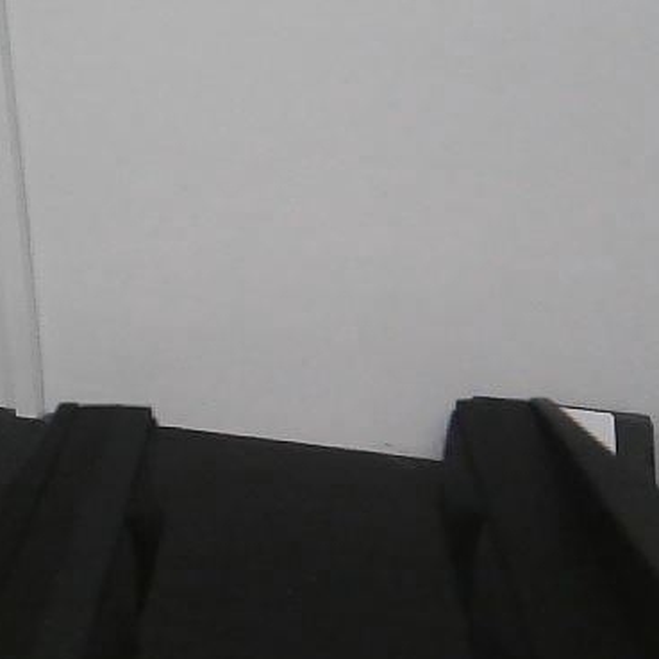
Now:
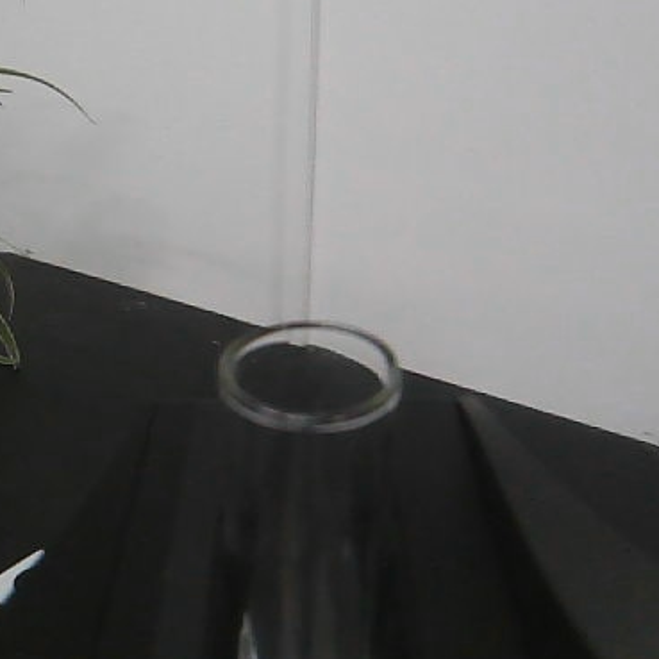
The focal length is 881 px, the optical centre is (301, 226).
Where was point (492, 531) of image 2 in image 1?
on the gripper
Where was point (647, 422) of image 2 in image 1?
[387, 435]
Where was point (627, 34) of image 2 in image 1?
[312, 62]
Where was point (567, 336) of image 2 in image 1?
[302, 363]
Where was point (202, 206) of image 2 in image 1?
out of view
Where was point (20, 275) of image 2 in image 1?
out of view
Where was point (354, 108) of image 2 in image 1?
[62, 159]
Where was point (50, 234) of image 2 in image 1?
out of view
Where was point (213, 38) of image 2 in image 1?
out of view
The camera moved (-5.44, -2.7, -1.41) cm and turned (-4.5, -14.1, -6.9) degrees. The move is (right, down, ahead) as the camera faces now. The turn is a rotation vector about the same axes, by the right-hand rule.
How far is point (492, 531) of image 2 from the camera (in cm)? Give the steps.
In image 1: it moves with the camera, so can't triangulate
Estimated depth: about 8.6 cm
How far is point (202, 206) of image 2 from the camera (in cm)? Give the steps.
In image 1: out of view, so can't triangulate
Estimated depth: about 97.5 cm
